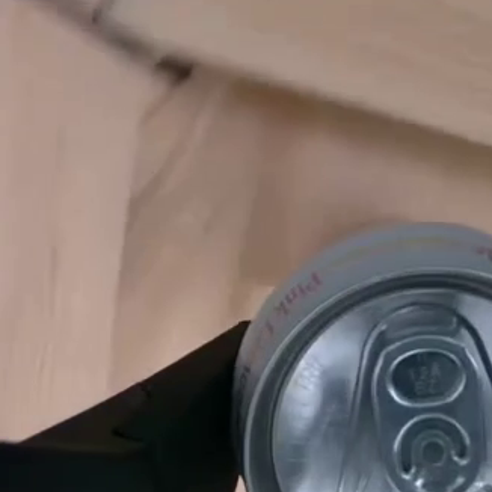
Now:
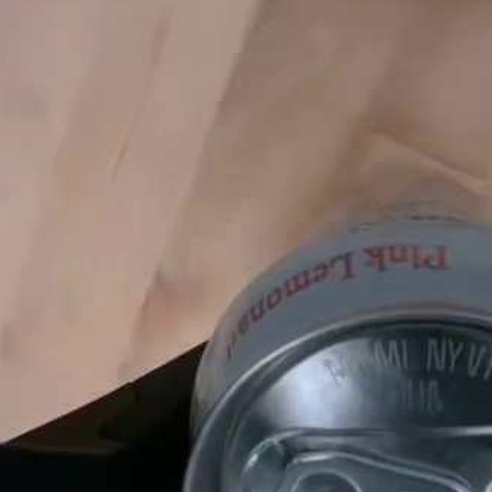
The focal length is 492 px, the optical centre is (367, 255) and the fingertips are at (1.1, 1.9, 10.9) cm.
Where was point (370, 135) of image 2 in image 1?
[244, 279]
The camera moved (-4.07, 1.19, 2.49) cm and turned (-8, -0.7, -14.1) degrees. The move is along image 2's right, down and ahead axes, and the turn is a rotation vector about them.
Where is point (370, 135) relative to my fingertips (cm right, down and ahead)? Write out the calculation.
In image 1: (244, 279)
Lens distortion: small
Corrected for the turn = (244, 279) rotated by (8, 0.7, 14.1) degrees = (256, 181)
Parallax in x = 256 - 370 = -114 px
Pixels from centre = 256 - 367 = -111 px
Depth = (focal length * move right - pixels from centre * move ahead) / parallax = (492 * (-4.07) - (-111) * 2.49) / (-114) = (-2002.44 - (-276.39)) / (-114) = -1726.05 / (-114) = 15.1 cm
Right of the camera = (x - centre x) * depth / focal length = (370 - 367) * 15.1 / 492 = 0.1 cm
Down from the camera = (y - centre y) * depth / focal length = (135 - 255) * 15.1 / 492 = -3.7 cm
From the fingertips = (right, down, depth) - fingertips = (0.1, -3.7, 15.1) - (1.1, 1.9, 10.9) = (-1.0, -5.6, 4.2) cm
Between the fingers? no
